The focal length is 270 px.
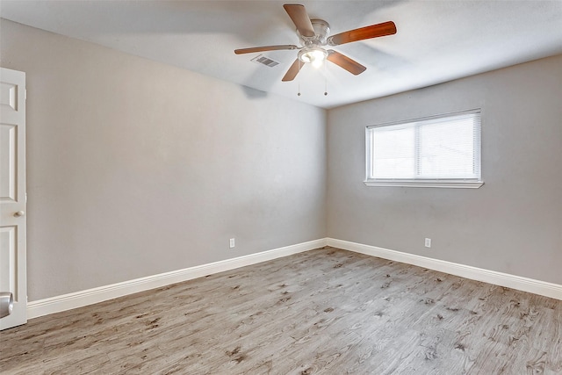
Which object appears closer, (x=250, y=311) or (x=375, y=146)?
(x=250, y=311)

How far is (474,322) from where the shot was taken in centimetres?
234

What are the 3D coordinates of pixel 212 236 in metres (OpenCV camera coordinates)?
(-0.90, 0.64, 3.54)

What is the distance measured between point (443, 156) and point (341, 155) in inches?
63.7

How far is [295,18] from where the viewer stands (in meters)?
1.89

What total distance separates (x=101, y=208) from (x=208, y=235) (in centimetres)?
124

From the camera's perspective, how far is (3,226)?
85.4 inches

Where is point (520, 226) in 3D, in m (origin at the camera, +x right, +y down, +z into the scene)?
(2.68, 0.43, 3.05)

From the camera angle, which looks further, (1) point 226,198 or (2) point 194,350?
(1) point 226,198

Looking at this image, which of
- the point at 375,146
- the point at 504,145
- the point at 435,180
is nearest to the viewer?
the point at 504,145

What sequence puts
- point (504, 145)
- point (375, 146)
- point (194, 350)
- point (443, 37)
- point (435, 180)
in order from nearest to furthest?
1. point (194, 350)
2. point (443, 37)
3. point (504, 145)
4. point (435, 180)
5. point (375, 146)

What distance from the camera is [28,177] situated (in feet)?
7.72

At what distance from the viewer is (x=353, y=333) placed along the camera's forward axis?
7.16ft

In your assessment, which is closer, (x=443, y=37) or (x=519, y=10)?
(x=519, y=10)

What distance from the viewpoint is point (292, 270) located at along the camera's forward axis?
3703 millimetres

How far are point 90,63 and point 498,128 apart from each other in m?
4.46

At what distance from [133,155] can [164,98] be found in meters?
0.74

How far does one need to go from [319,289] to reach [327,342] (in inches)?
39.3

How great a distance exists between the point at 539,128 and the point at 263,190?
10.9 ft

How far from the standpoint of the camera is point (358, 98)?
4.36 m

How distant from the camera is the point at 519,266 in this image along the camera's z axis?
120 inches

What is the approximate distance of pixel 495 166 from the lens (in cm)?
320

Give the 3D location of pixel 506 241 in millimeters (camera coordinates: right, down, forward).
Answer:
(2610, 621, 3152)
